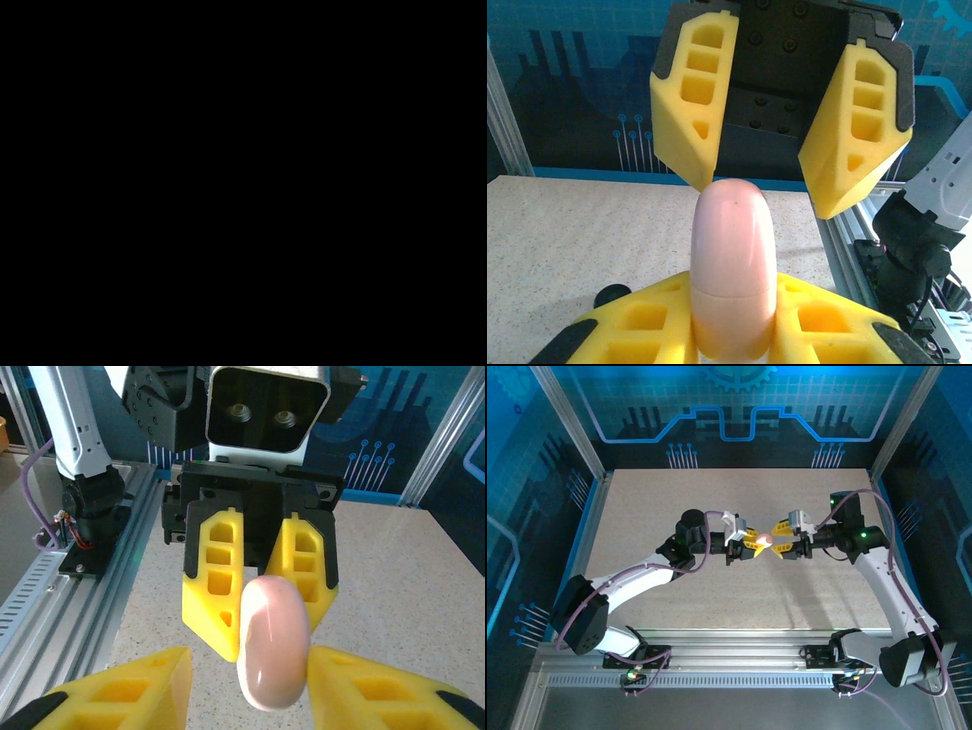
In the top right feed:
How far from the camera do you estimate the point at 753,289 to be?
0.198ft

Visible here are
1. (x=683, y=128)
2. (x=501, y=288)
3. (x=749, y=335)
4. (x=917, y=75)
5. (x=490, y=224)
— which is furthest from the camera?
(x=917, y=75)

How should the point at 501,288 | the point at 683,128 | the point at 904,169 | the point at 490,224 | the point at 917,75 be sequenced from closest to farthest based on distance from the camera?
1. the point at 683,128
2. the point at 501,288
3. the point at 490,224
4. the point at 917,75
5. the point at 904,169

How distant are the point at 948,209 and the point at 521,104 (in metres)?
0.797

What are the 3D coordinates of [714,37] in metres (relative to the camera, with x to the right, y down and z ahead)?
(-0.005, -0.053, 0.108)

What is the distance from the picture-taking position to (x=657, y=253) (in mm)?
480

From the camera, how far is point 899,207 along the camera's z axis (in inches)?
14.16

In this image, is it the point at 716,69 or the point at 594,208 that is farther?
the point at 594,208

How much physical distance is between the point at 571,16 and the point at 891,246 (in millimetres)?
663

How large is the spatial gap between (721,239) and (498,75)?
767mm

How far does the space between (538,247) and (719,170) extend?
390mm

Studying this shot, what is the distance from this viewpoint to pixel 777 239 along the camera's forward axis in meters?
0.517

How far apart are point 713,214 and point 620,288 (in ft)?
1.260

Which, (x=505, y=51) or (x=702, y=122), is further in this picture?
(x=505, y=51)

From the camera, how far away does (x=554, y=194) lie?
2.008 feet

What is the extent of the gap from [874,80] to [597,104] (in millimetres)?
645

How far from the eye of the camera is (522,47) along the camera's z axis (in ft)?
1.923

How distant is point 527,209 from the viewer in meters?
0.567

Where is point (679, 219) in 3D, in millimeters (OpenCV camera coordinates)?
(-95, 71, 555)

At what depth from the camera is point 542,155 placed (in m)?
0.713

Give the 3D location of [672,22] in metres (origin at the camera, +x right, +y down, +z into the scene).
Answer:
(-0.020, -0.056, 0.104)

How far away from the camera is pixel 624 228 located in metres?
0.530

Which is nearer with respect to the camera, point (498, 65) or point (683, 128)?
point (683, 128)
